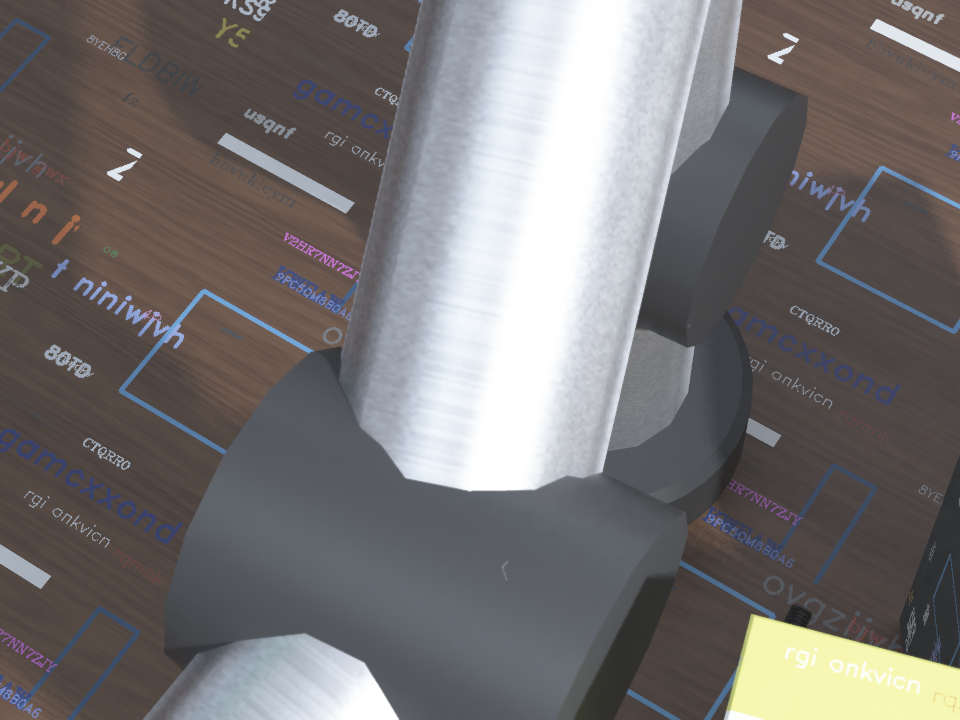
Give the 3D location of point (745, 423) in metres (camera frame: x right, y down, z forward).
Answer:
(0.091, 0.022, 0.793)

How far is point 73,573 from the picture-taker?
2.627 feet

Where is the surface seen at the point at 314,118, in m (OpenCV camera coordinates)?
(-0.064, -0.093, 0.897)

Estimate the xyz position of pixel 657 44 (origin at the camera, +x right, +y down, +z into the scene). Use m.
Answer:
(0.038, -0.067, 0.494)

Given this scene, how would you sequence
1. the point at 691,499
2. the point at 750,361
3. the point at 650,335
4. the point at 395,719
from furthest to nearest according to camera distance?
the point at 750,361
the point at 691,499
the point at 650,335
the point at 395,719

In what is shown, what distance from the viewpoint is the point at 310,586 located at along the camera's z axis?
0.483 metres

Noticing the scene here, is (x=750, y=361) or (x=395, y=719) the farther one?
(x=750, y=361)

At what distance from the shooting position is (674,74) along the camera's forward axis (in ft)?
1.638

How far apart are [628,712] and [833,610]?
80 millimetres

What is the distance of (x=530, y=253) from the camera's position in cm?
48.6

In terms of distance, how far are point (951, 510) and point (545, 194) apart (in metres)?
0.261

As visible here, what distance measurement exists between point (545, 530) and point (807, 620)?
319mm

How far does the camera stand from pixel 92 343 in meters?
0.847

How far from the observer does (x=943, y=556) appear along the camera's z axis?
711 millimetres

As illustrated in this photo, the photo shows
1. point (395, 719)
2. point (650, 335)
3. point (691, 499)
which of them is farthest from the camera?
point (691, 499)

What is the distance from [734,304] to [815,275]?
33 mm

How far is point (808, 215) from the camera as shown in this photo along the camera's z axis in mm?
873

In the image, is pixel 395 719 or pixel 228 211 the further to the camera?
pixel 228 211

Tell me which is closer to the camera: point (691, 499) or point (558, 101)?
point (558, 101)

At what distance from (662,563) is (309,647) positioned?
0.081m

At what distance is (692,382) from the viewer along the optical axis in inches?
31.37

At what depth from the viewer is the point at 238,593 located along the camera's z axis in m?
0.490

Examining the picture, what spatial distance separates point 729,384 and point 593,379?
11.98 inches
